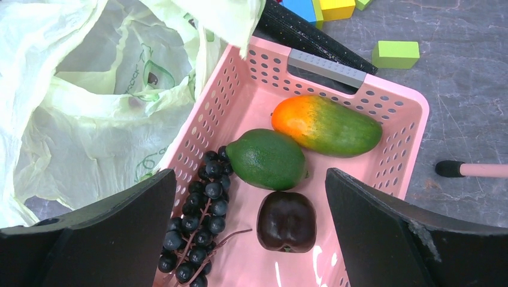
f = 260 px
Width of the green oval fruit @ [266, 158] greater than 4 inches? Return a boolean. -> False
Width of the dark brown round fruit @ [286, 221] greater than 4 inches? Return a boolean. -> False
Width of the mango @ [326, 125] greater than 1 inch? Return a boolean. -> True
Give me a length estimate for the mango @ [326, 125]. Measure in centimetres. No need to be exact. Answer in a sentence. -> The physical length of the mango @ [326, 125] comes to roughly 11 centimetres.
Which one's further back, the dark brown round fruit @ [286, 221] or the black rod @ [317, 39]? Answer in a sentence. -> Ranking the dark brown round fruit @ [286, 221] and the black rod @ [317, 39] by depth, the farther comes out as the black rod.
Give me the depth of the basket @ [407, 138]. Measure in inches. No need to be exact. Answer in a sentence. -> Measured from the camera, the basket @ [407, 138] is 10 inches away.
